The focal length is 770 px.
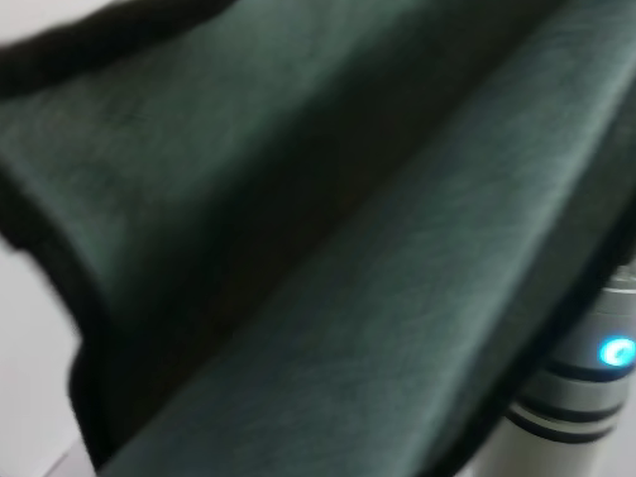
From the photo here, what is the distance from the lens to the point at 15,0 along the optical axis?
459mm

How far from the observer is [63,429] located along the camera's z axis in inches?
31.13

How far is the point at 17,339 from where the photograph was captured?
651 millimetres

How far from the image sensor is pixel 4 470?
75.0cm

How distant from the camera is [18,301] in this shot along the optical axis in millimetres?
625

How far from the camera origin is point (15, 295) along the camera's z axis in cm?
61.8

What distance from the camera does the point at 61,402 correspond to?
759mm
